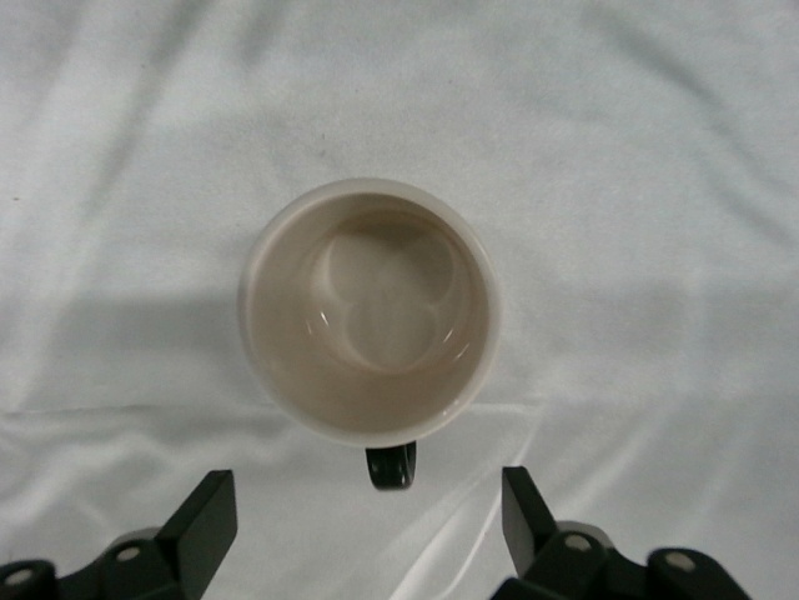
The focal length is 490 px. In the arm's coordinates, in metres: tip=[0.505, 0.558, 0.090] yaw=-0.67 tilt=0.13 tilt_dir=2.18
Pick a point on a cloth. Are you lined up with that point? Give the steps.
Cloth: at (612, 140)
Going straight down, the gripper lands at: (401, 401)
Error right in the picture: about 0.105 m
Error up in the picture: about 0.129 m
Picture right, in the arm's axes = (cos(yaw), sin(yaw)) = (cos(-0.67), sin(-0.67)) = (0.784, -0.621)
Picture up, in the arm's axes = (-sin(yaw), cos(yaw)) = (0.621, 0.784)
Move = error right * picture right + error up * picture up = 0.105 * (0.784, -0.621) + 0.129 * (0.621, 0.784) = (0.162, 0.036) m
Goal = tip + move = (0.505, 0.558) + (0.162, 0.036) = (0.667, 0.594) m
Length of the move = sqrt(0.162^2 + 0.036^2) = 0.166 m
Lined up (within 0.02 m)? 0.166 >= 0.02, so no
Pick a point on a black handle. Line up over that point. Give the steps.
Black handle: at (392, 465)
Going straight down, the gripper lands at: (401, 401)
Error right in the picture: about -0.001 m
Error up in the picture: about -0.024 m
Picture right, in the arm's axes = (cos(yaw), sin(yaw)) = (cos(-0.67), sin(-0.67)) = (0.784, -0.621)
Picture up, in the arm's axes = (-sin(yaw), cos(yaw)) = (0.621, 0.784)
Move = error right * picture right + error up * picture up = -0.001 * (0.784, -0.621) + (-0.024) * (0.621, 0.784) = (-0.016, -0.018) m
Goal = tip + move = (0.505, 0.558) + (-0.016, -0.018) = (0.489, 0.540) m
Length of the move = sqrt((-0.016)^2 + (-0.018)^2) = 0.024 m
Lined up to begin with (within 0.02 m)? 0.024 >= 0.02, so no
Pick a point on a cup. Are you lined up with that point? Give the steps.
Cup: at (370, 294)
Going straight down, the gripper lands at: (401, 401)
Error right in the picture: about -0.014 m
Error up in the picture: about 0.056 m
Picture right, in the arm's axes = (cos(yaw), sin(yaw)) = (cos(-0.67), sin(-0.67)) = (0.784, -0.621)
Picture up, in the arm's axes = (-sin(yaw), cos(yaw)) = (0.621, 0.784)
Move = error right * picture right + error up * picture up = -0.014 * (0.784, -0.621) + 0.056 * (0.621, 0.784) = (0.024, 0.053) m
Goal = tip + move = (0.505, 0.558) + (0.024, 0.053) = (0.529, 0.611) m
Length of the move = sqrt(0.024^2 + 0.053^2) = 0.058 m
Lined up (within 0.02 m)? 0.058 >= 0.02, so no
